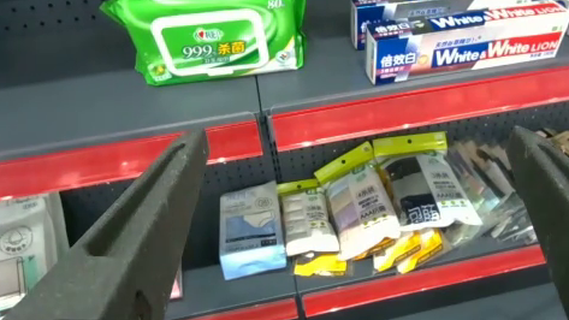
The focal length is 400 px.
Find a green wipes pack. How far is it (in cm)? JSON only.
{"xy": [212, 24], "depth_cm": 41.6}
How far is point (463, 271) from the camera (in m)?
0.715
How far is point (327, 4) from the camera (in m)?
0.616
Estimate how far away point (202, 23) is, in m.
0.414
